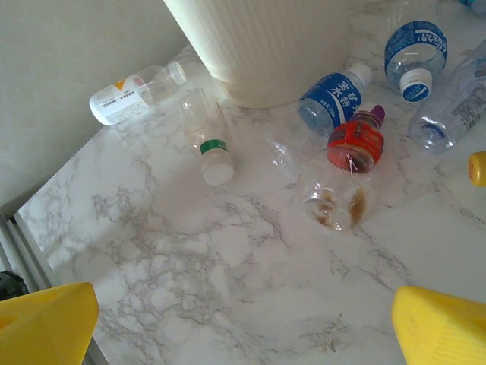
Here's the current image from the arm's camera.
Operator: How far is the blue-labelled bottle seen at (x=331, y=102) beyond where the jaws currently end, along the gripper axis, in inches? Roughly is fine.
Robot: approx. 11in
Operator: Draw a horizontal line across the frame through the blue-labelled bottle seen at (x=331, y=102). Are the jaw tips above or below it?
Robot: below
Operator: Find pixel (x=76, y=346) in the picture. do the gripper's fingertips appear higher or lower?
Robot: higher
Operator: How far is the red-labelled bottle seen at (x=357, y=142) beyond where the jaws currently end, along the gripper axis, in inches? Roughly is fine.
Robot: approx. 8in
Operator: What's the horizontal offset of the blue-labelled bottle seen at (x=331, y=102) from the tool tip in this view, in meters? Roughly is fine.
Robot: 0.09m to the right
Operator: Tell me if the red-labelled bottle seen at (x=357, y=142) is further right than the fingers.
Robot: yes
